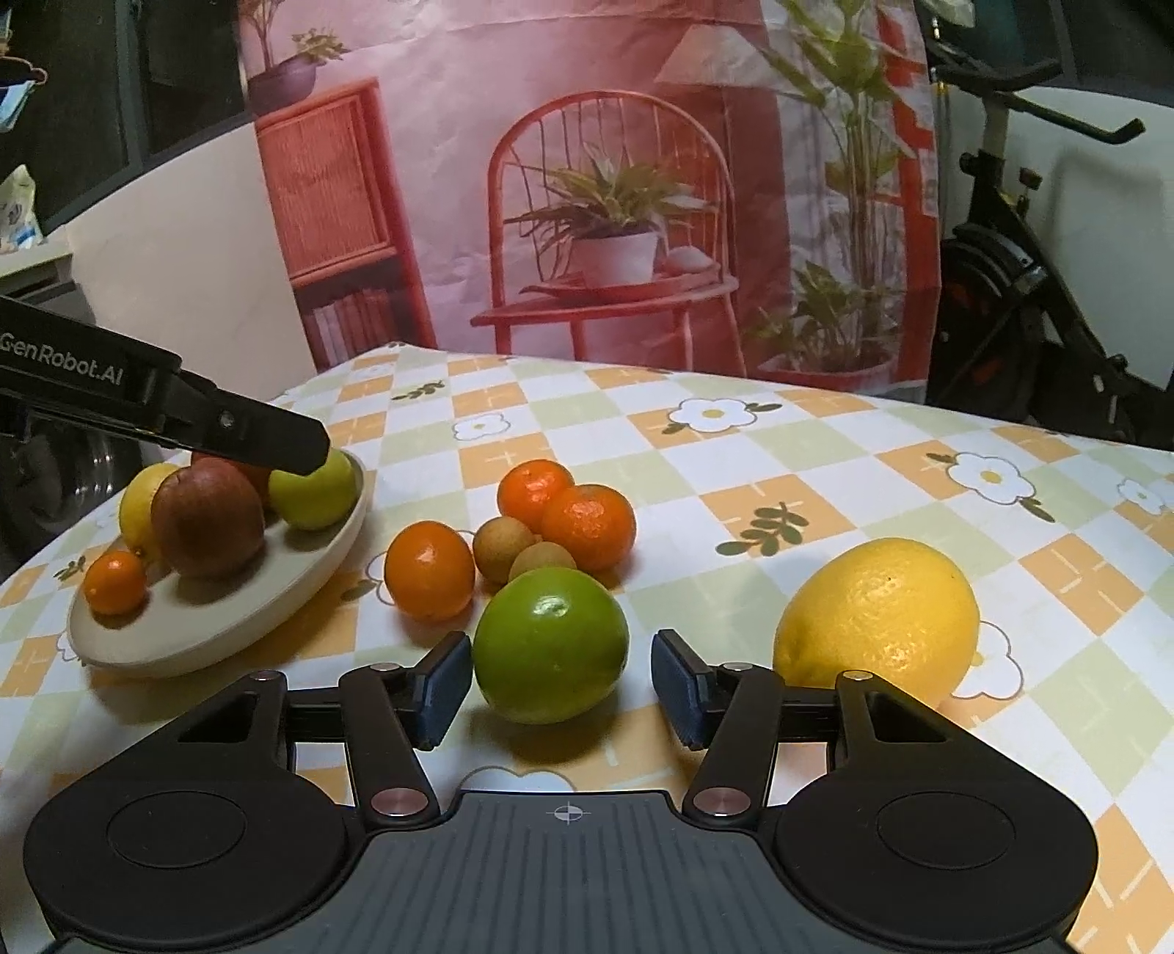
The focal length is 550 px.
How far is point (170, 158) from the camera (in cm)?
80.1
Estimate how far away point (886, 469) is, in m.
0.257
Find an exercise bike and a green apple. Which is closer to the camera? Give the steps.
Exercise bike: pixel (992, 365), depth ≈ 88.0 cm
Green apple: pixel (552, 634), depth ≈ 12.8 cm
Comparison: 12.8 < 88.0
Closer: green apple
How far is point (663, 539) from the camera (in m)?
0.238
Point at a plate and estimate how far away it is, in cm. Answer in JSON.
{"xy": [193, 624], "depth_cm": 22.3}
